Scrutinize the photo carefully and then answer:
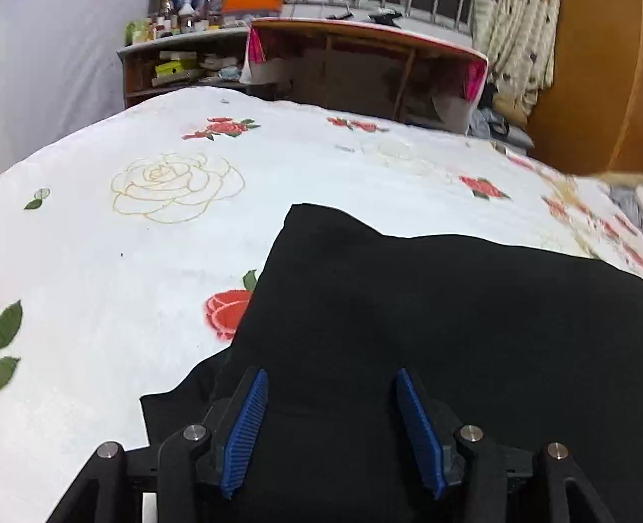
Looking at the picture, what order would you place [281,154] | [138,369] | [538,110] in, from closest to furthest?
[138,369] < [281,154] < [538,110]

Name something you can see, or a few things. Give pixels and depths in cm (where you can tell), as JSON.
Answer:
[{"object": "large black garment", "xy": [459, 330]}, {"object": "wooden desk", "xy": [364, 64], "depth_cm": 133.8}, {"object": "wooden wardrobe", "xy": [619, 64]}, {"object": "cluttered shelf", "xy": [178, 49], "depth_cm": 111.0}, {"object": "white rose-print cover", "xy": [133, 230], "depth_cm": 25.8}]

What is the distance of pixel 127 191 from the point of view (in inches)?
12.27

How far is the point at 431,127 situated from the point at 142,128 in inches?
43.31

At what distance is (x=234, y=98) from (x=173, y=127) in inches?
12.71

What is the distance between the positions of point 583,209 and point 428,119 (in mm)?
801

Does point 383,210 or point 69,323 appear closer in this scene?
point 69,323

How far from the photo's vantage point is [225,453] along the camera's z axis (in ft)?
0.20

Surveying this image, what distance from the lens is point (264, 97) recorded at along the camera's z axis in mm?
1197

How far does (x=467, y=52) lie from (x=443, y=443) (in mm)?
1066

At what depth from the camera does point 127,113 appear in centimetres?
50.6

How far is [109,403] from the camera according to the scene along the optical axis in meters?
0.13

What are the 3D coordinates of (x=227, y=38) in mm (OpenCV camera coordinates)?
(-436, -1048, 1110)

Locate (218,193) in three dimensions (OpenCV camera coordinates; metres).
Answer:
(-0.117, -0.079, 0.332)

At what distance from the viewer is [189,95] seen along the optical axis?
0.69 metres

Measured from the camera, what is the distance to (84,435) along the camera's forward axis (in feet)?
0.37

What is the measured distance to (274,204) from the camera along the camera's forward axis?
1.072 feet

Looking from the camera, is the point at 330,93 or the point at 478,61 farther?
the point at 330,93
